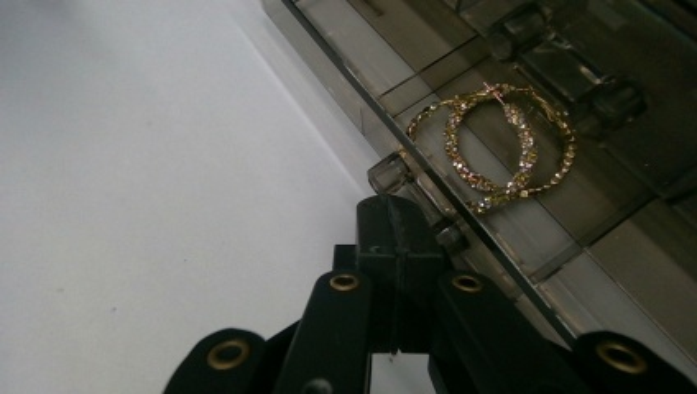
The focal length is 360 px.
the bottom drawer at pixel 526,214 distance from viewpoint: 119 millimeters
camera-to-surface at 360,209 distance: 92 millimeters
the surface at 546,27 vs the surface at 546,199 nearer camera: the surface at 546,27
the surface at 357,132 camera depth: 136 millimeters
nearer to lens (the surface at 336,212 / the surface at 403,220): the surface at 403,220
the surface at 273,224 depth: 128 millimeters
